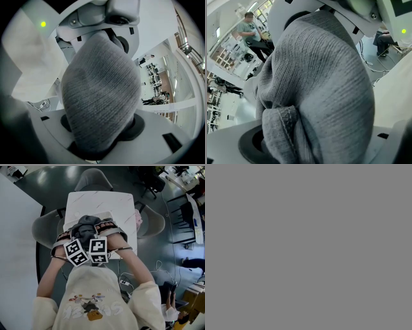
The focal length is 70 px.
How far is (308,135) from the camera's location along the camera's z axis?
2.78 inches

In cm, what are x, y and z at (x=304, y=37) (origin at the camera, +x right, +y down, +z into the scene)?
(-0.5, -5.0, 6.9)

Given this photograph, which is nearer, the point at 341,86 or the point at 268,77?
the point at 341,86

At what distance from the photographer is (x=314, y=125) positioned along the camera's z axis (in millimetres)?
71

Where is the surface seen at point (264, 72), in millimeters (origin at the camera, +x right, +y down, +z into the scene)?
(-73, -15, 98)

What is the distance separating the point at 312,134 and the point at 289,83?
0.227 ft

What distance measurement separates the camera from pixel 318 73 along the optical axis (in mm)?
74

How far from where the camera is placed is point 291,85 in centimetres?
8.5

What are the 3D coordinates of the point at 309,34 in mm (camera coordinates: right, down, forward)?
(1, -53, 68)

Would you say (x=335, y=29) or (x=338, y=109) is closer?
(x=338, y=109)

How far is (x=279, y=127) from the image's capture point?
61mm

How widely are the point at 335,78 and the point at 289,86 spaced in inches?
2.17

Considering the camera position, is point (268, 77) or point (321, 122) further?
point (268, 77)

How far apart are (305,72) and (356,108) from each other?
6.4 centimetres

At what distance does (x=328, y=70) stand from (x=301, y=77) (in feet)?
0.10

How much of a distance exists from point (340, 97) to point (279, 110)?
0.07m

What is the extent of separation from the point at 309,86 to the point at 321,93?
16mm

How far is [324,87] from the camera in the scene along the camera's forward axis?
7.0 cm

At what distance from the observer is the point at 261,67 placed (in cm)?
220.2

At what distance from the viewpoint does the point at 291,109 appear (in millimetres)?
79

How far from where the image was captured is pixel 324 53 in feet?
0.22
